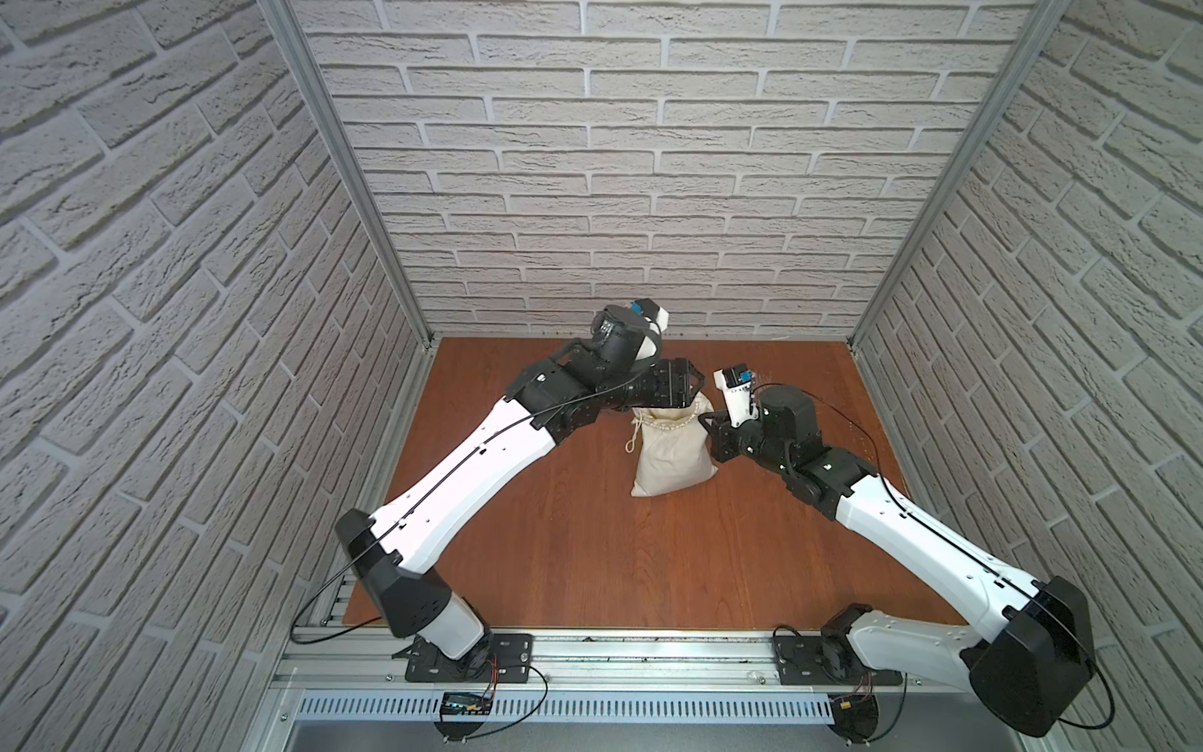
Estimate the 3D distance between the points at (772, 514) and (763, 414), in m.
0.398
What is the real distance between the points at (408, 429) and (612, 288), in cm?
58.9
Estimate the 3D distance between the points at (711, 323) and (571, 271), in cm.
40.5
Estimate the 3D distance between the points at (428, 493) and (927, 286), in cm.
107.6
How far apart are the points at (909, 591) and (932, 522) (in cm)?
45.3
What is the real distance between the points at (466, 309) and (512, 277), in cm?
17.1
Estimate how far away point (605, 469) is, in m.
0.980
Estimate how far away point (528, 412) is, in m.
0.460
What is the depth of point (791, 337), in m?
1.254
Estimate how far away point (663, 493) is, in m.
0.922
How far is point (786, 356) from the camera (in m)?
1.201
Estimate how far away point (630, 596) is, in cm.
82.2
